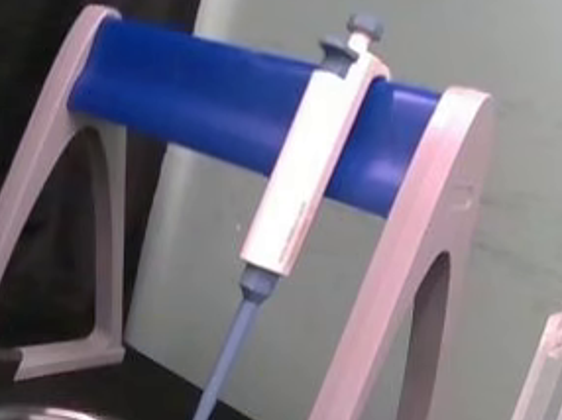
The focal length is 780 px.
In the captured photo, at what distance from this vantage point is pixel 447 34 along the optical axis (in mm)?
829

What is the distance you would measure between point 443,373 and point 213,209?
0.596 meters

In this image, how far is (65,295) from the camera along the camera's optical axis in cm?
98.2

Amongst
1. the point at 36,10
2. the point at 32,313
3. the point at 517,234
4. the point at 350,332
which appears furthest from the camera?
the point at 36,10

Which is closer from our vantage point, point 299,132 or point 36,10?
point 299,132

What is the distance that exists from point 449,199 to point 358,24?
9.9 cm

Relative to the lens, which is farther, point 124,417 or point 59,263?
point 59,263

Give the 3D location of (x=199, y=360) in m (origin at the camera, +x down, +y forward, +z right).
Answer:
(0.204, 1.032, -0.110)

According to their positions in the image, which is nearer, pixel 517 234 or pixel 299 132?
pixel 299 132

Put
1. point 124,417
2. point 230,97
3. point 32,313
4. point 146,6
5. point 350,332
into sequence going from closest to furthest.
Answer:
point 350,332 → point 230,97 → point 124,417 → point 32,313 → point 146,6

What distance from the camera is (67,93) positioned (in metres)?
0.530

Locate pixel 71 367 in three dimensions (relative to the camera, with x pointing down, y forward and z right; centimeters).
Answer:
(12.7, 60.9, -16.8)

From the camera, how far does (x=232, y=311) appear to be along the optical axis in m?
0.995

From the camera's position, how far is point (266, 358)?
0.968 meters

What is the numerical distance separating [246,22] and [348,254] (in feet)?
1.048

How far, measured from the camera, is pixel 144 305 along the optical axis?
1092 millimetres

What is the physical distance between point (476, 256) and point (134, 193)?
1.416 feet

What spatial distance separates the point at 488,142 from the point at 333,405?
0.154 meters

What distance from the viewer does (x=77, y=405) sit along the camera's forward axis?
554 millimetres

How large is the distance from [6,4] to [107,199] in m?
0.338

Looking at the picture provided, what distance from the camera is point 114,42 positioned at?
522 mm

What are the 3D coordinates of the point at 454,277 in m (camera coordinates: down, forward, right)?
(0.037, 0.421, 0.094)

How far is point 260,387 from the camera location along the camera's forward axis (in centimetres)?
97.2
